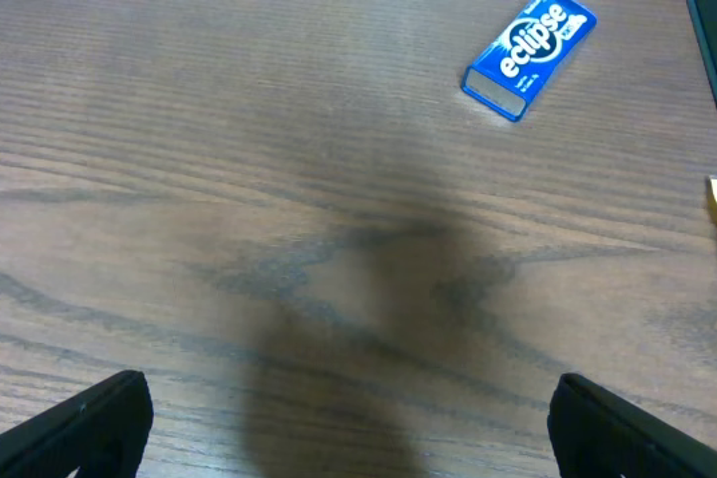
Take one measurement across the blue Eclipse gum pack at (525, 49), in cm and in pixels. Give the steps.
Actual size ≈ 3.4 cm
Opposite edges: (503, 32), (552, 71)
Size in the image = sqrt((552 - 503)^2 + (71 - 32)^2) = 63 px
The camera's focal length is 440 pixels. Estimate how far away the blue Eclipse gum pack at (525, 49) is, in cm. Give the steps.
Distance = focal length * actual size / size in the image = 440 * 3.4 / 63 = 23.7 cm
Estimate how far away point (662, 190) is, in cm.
22.5
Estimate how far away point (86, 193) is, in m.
0.225
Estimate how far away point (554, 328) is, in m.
0.200
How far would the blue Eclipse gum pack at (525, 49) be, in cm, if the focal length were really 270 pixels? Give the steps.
Distance = focal length * actual size / size in the image = 270 * 3.4 / 63 = 14.6 cm
